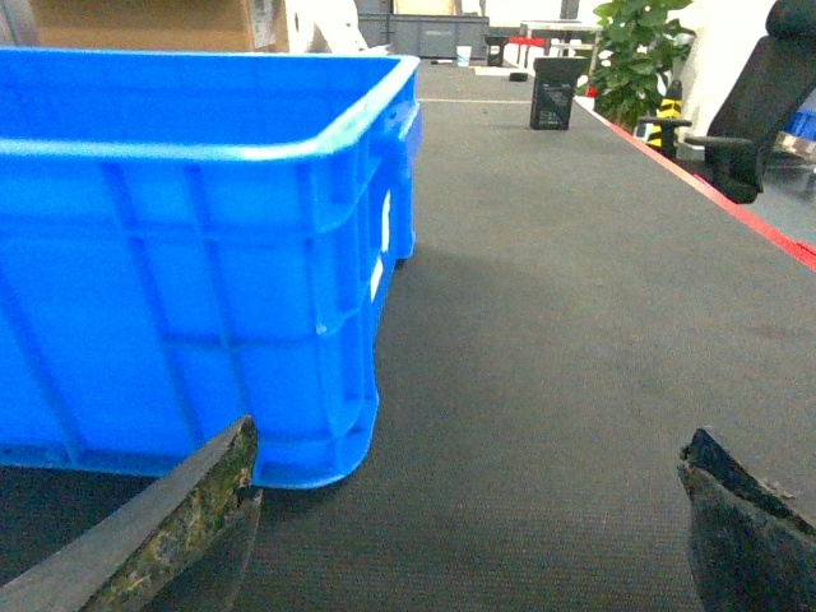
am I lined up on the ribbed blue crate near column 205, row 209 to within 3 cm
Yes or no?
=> no
